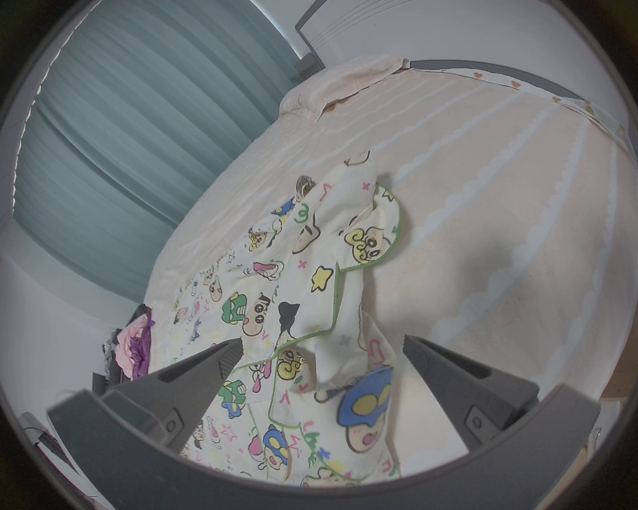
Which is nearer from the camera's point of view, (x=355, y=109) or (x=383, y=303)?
(x=383, y=303)

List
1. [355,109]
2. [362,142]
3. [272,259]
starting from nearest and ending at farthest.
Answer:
[272,259]
[362,142]
[355,109]

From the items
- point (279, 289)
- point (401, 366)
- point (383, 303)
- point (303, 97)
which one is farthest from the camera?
point (303, 97)

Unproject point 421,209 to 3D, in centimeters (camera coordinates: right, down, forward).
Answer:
(10.2, -4.6, 15.2)

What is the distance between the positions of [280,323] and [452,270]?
0.161m

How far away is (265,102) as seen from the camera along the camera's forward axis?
3.287 ft

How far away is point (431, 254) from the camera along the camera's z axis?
130 mm

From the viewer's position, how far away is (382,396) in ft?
0.243

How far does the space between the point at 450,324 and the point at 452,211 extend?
0.101 meters

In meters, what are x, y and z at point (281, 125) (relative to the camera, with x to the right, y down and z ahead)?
(-0.175, -0.616, 0.686)

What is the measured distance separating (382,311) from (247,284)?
0.591 feet

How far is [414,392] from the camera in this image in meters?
0.090

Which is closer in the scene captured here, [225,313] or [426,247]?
[426,247]

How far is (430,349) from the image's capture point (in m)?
0.065

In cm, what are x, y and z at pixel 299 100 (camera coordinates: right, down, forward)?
(-7.1, -58.5, 51.2)

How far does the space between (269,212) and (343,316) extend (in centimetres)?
24.2

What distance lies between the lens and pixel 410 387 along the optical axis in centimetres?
9.3

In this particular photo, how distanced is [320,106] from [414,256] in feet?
1.783

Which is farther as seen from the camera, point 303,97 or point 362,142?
point 303,97

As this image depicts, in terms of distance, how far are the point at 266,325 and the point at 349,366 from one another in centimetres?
10.7

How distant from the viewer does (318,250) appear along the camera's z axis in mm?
150

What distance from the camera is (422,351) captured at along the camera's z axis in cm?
6.8

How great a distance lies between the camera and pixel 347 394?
0.230 ft
